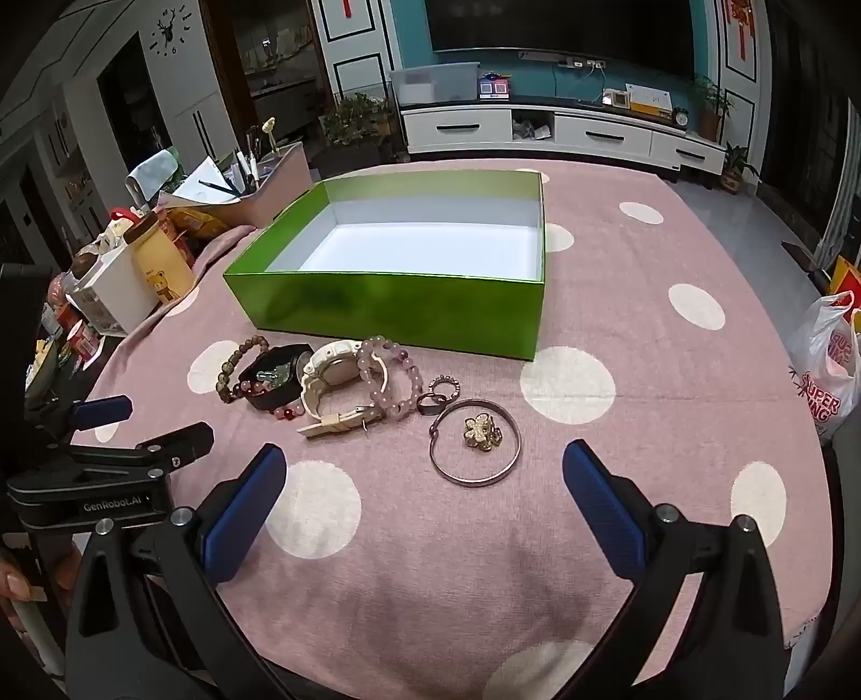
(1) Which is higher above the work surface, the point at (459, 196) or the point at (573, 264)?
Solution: It's the point at (459, 196).
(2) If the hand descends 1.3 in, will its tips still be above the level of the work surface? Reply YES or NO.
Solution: YES
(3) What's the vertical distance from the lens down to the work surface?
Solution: The camera is at 7.9 in.
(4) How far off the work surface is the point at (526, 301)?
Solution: It's 2.3 in up.
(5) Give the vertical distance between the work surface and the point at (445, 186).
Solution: It's 2.0 in up.
